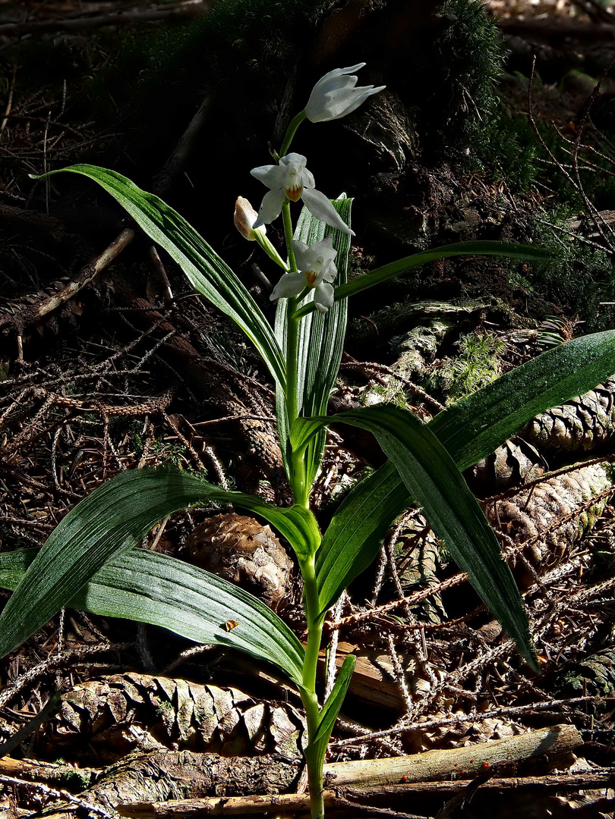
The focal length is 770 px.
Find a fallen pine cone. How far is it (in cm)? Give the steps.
Pixel: (243, 556)
Endpoints: (197, 525), (290, 586)
Size in the image = √((290 - 197)² + (586 - 525)²) = 111 px
Actual size ≈ 5.2 cm
Distance = focal length · actual size / size in the image = 770 · 5.2 / 111 = 36.1 cm
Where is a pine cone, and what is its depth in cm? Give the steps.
Pixel: (168, 720)
Endpoints: (55, 717), (301, 725)
Size in the image = √((301 - 55)² + (725 - 717)²) = 246 px
Actual size ≈ 10.0 cm
Distance = focal length · actual size / size in the image = 770 · 10.0 / 246 = 31.3 cm
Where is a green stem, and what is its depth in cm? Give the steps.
Pixel: (292, 368)
Endpoints: (287, 201), (301, 505)
Size in the image = √((301 - 287)² + (505 - 201)²) = 304 px
Actual size ≈ 11.7 cm
Distance = focal length · actual size / size in the image = 770 · 11.7 / 304 = 29.6 cm
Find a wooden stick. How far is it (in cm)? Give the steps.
Pixel: (452, 759)
Endpoints: (325, 779), (581, 739)
Size in the image = √((581 - 325)² + (779 - 739)²) = 259 px
Actual size ≈ 10.2 cm
Distance = focal length · actual size / size in the image = 770 · 10.2 / 259 = 30.3 cm
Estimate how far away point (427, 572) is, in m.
0.390
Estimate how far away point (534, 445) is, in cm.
44.3
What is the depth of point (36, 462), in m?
0.410
